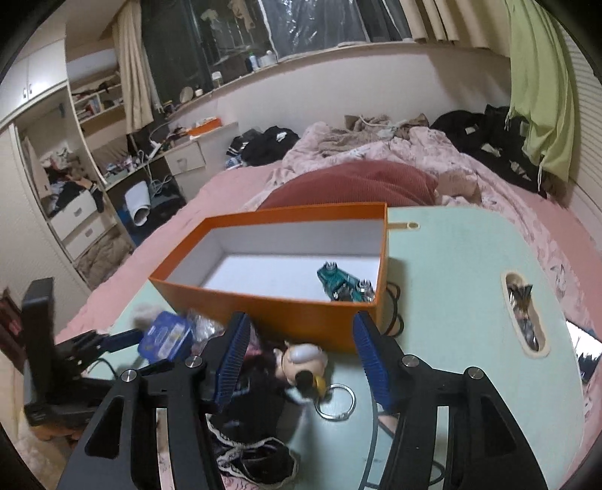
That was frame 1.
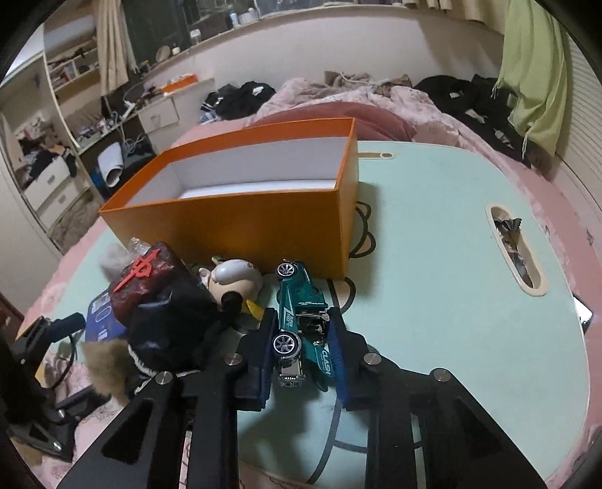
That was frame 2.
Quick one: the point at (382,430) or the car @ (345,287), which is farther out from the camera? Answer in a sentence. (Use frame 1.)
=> Checking the car @ (345,287) against the point at (382,430), the farther from the camera turns out to be the car @ (345,287).
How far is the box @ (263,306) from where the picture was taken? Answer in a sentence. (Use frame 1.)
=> The box @ (263,306) appears at a camera distance of 159 mm.
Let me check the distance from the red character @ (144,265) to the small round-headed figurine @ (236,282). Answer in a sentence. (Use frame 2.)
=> The red character @ (144,265) and the small round-headed figurine @ (236,282) are 63 mm apart.
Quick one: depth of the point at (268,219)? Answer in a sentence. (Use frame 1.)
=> The distance between the camera and the point at (268,219) comes out to 273 mm.
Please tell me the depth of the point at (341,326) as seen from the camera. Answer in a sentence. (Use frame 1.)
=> Measured from the camera, the point at (341,326) is 146 mm away.
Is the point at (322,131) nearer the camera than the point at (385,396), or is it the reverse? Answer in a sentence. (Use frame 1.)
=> Measured from the camera, the closer of the point at (322,131) and the point at (385,396) is the point at (385,396).
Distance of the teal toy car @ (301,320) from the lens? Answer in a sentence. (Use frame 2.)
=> The z-distance from the camera to the teal toy car @ (301,320) is 117 mm.
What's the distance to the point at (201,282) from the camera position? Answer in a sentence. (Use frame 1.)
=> The point at (201,282) appears at a camera distance of 296 mm.
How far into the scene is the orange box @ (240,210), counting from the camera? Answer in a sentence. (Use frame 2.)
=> The orange box @ (240,210) lies at roughly 123 mm from the camera.
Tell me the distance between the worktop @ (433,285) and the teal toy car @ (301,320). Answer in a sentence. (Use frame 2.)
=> Between the worktop @ (433,285) and the teal toy car @ (301,320), the distance is 86 mm.
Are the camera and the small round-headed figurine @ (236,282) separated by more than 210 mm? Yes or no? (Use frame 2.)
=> no
